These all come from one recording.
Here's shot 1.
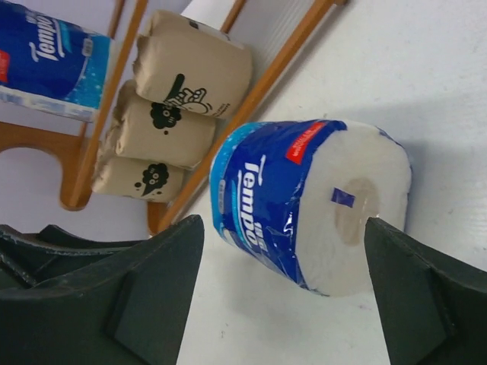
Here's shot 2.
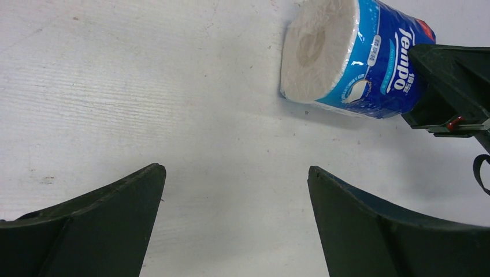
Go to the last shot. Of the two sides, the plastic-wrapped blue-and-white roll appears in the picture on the right.
